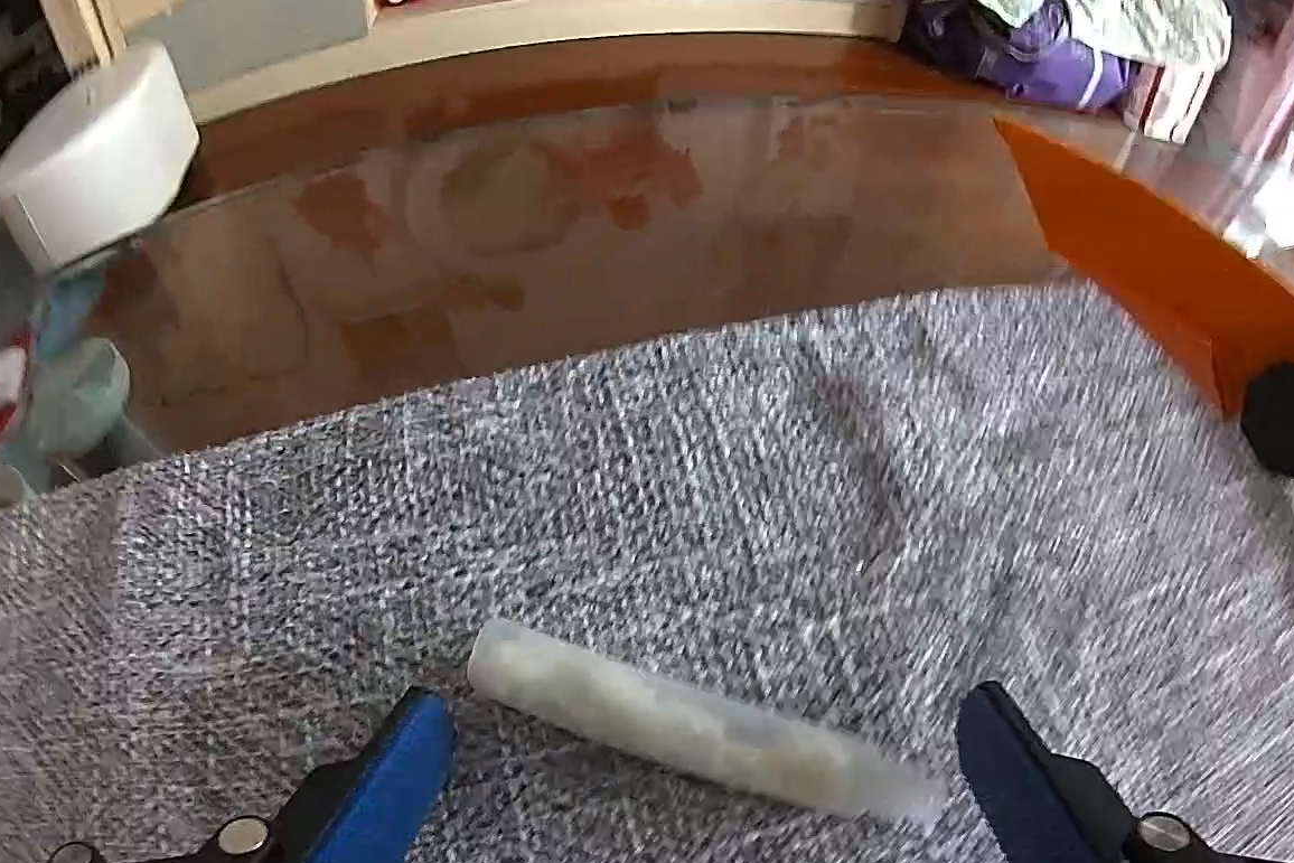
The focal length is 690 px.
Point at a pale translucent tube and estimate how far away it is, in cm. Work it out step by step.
Location: (697, 731)
Edges: (691, 777), (718, 692)
Size in pixels = sqrt((718 - 691)**2 + (777 - 692)**2) = 89 px
Real size ~ 1.6 cm
Depth = focal length * real size / size in pixels = 690 * 1.6 / 89 = 12.4 cm
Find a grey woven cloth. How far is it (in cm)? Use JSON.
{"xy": [596, 514], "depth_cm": 13.5}
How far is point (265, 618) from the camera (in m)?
0.12
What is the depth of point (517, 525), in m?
0.13
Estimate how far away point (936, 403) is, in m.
0.16
